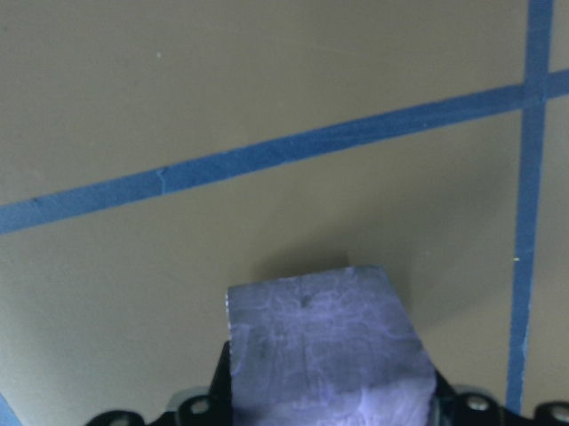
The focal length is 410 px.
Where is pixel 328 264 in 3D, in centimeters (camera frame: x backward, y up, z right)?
(-17.5, -2.3, 1.7)

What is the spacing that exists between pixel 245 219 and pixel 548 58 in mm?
130

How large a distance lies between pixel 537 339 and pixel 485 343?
0.030 m

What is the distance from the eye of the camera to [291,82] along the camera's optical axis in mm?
142

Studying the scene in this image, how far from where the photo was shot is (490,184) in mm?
171

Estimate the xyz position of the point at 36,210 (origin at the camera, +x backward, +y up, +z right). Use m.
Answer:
(-0.146, 0.000, -0.090)

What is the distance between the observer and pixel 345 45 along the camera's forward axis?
0.459 feet

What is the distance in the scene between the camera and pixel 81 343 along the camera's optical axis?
171mm

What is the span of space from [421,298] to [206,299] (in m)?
0.098

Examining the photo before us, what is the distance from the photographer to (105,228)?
15.2 cm

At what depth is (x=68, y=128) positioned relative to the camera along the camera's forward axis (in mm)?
136

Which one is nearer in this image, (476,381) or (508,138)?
(508,138)

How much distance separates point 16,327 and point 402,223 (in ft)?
0.530

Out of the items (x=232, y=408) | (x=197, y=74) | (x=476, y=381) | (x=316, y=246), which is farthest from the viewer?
(x=476, y=381)

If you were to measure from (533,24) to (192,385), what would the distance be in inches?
8.01

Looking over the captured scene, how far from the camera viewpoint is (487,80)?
0.502ft

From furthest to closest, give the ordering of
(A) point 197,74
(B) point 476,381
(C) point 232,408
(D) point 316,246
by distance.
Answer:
(B) point 476,381 → (D) point 316,246 → (A) point 197,74 → (C) point 232,408

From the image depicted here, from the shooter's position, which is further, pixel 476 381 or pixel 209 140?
pixel 476 381

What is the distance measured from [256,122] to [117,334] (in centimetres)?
10.6

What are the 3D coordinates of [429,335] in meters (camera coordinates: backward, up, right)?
(-0.200, -0.061, 0.068)

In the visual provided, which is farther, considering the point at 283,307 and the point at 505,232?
the point at 505,232

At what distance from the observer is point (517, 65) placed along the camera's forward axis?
153 mm

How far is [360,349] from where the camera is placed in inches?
5.11
